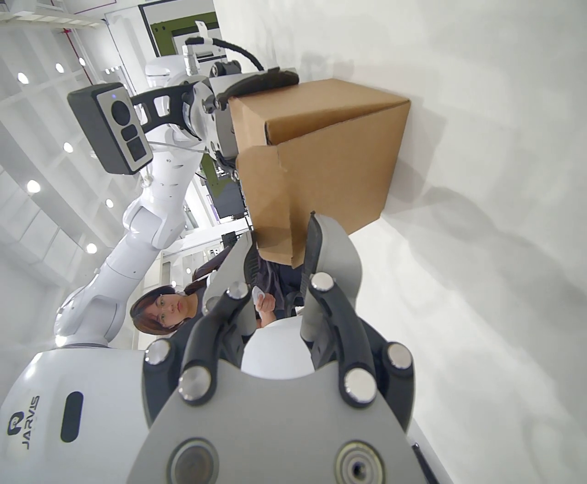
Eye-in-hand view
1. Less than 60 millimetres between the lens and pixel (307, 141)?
No
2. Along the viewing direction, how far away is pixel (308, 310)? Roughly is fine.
Pixel (308, 310) sits about 83 millimetres away.
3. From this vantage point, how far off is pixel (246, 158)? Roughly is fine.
Roughly 97 millimetres from the viewpoint.
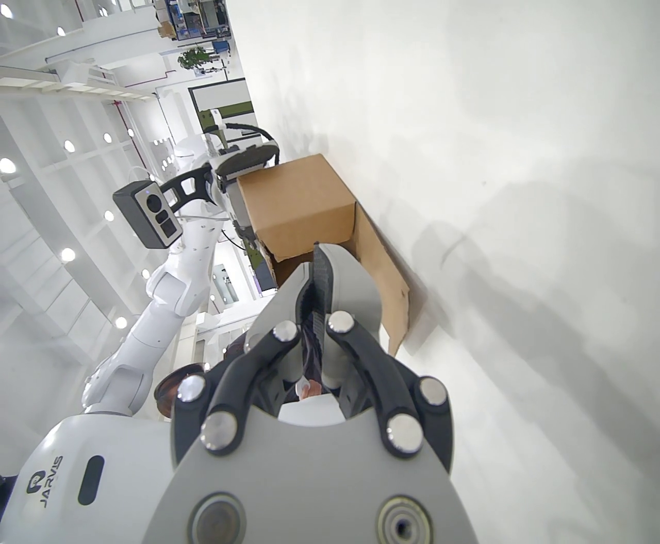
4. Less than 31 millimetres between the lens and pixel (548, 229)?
No
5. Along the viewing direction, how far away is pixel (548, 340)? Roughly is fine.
Pixel (548, 340) sits about 69 millimetres away.
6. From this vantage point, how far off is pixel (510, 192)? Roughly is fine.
Roughly 68 millimetres from the viewpoint.
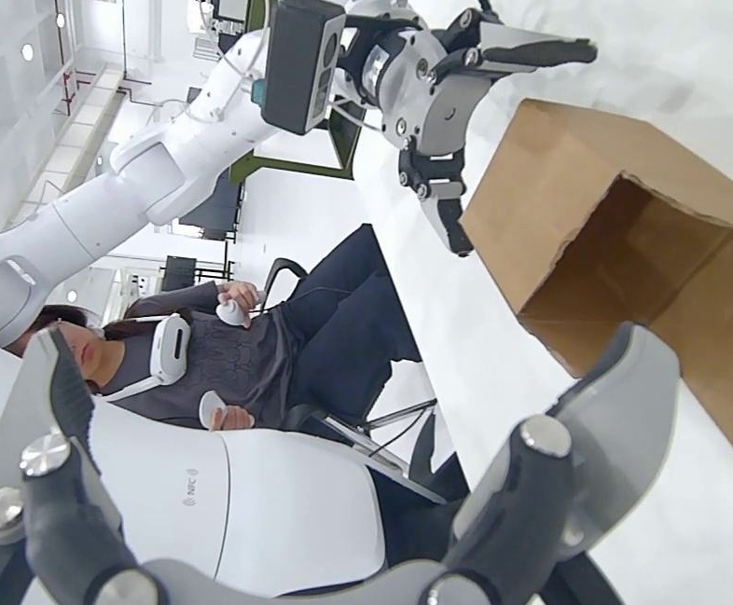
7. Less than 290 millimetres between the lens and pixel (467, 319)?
No
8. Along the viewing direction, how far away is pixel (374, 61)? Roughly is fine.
Pixel (374, 61) sits about 309 millimetres away.
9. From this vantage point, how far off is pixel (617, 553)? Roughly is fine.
Roughly 261 millimetres from the viewpoint.
